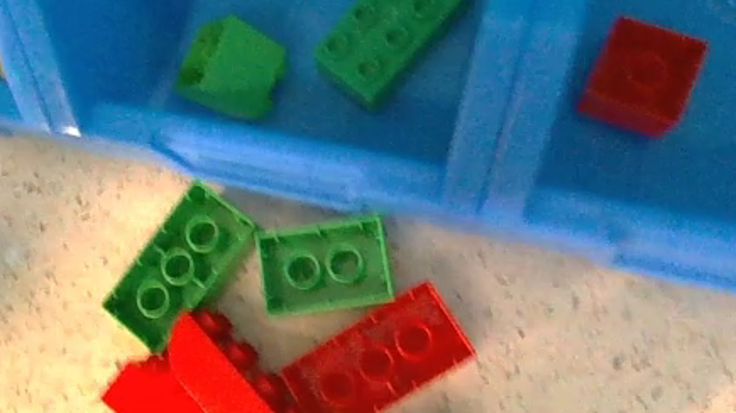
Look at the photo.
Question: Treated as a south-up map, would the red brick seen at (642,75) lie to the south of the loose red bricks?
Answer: yes

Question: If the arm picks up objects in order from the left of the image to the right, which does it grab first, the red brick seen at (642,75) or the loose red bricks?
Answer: the loose red bricks

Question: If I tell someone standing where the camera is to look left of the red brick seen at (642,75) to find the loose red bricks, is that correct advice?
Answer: yes

